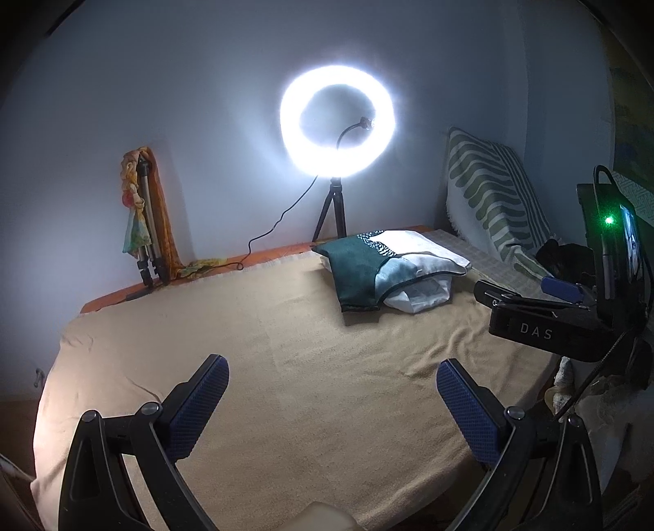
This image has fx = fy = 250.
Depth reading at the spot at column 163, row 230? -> 19.1 in
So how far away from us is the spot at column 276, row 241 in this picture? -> 26.1 in
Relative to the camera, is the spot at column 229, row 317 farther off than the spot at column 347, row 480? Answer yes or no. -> yes
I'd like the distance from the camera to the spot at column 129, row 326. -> 15.1 in
